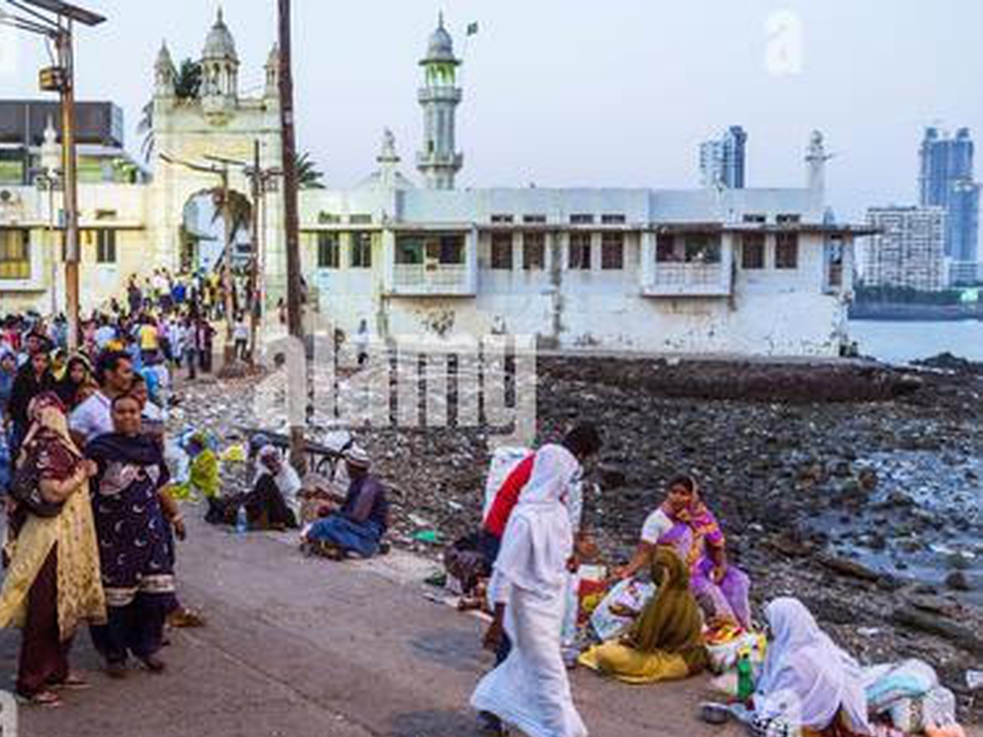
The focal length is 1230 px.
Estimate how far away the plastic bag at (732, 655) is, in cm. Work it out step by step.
Edge pixels: (709, 656), (766, 643)
Actual span ~ 35.3 cm
Apparent span = sqrt((766 - 709)**2 + (656 - 643)**2) = 58 px
Depth = focal length * actual span / apparent span = 1230 * 35.3 / 58 = 748.6 cm
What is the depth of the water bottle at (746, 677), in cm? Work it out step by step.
Edge pixels: (746, 653), (745, 701)
Actual span ~ 26.8 cm
Apparent span = sqrt((746 - 745)**2 + (701 - 653)**2) = 48 px
Depth = focal length * actual span / apparent span = 1230 * 26.8 / 48 = 686.8 cm
